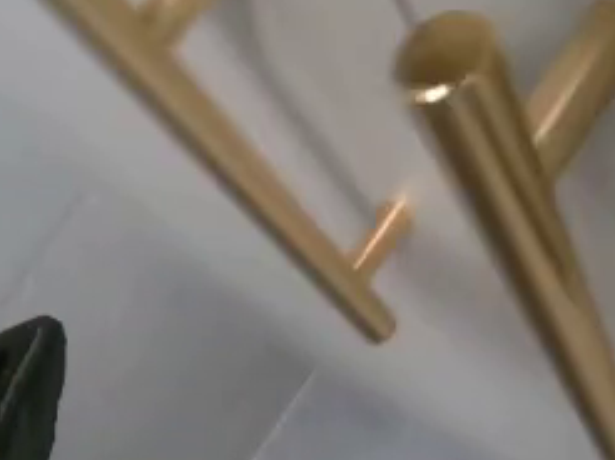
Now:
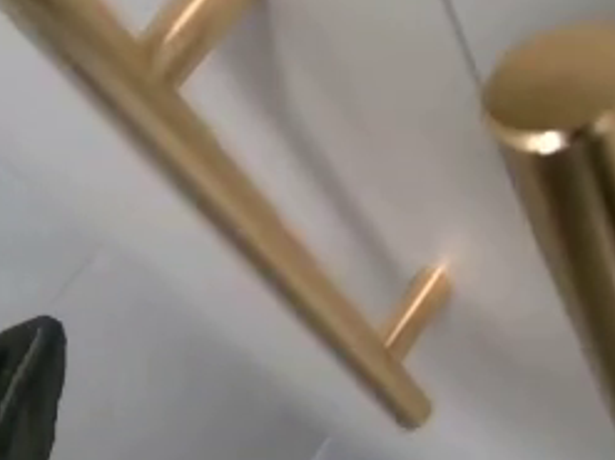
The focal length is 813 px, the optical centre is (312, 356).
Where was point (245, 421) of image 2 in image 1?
[234, 354]
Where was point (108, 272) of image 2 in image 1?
[100, 209]
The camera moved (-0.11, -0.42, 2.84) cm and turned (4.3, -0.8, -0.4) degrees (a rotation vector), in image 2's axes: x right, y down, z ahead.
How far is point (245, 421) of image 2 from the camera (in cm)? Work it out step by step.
Same point in image 1: (234, 354)
Lens distortion: small
Without the rotation = (234, 354) rotated by (-4.3, 0.8, 0.4) degrees = (245, 415)
Parallax in y = 415 − 421 = -6 px, too small to triangulate
Depth by eye ≈ 80.2 cm
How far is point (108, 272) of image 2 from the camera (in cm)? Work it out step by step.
Same point in image 1: (100, 209)
Lens distortion: small
Without the rotation = (100, 209) rotated by (-4.3, 0.8, 0.4) degrees = (115, 270)
Parallax in x = 115 − 108 = 7 px, too small to triangulate
Depth by eye ≈ 63.5 cm
